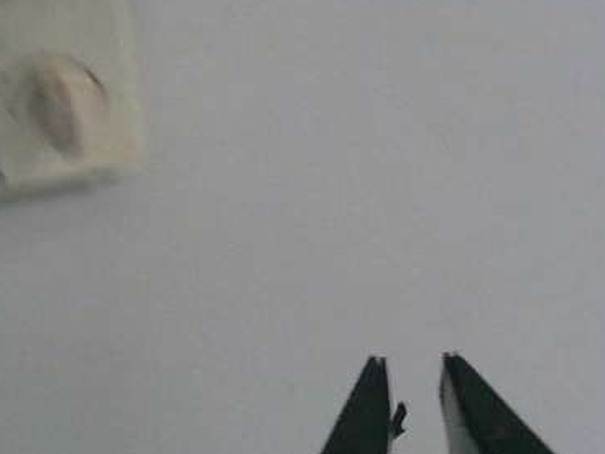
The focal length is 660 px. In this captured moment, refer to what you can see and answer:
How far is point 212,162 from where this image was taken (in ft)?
1.242

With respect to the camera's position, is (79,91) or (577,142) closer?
(79,91)

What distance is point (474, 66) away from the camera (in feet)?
1.505

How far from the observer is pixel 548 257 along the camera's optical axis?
14.18 inches

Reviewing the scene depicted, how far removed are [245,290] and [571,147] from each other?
23.8 centimetres

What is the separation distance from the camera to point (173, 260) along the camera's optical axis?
1.097ft

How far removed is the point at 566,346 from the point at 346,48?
250 millimetres

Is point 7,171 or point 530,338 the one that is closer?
point 7,171

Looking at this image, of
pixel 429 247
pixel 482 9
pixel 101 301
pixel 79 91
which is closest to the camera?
pixel 79 91

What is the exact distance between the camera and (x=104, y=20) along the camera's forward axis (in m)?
0.245

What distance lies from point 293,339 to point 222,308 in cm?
3.8

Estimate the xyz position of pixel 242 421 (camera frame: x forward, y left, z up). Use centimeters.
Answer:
(28.7, 2.6, -8.5)

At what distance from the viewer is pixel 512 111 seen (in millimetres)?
434

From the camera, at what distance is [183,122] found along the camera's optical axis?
1.299 feet

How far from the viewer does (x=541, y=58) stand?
1.554 ft

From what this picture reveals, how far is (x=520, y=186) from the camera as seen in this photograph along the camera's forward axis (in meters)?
0.391

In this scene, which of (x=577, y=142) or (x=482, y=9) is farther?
(x=482, y=9)

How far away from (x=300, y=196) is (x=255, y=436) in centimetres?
13.9

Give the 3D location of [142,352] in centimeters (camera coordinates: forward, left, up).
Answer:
(30.2, 7.3, -5.7)

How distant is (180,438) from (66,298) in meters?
0.089

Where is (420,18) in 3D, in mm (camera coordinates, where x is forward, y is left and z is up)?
(486, -88, 156)

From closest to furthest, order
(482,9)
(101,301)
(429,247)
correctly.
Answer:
(101,301), (429,247), (482,9)

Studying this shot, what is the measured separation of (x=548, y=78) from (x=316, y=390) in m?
0.296
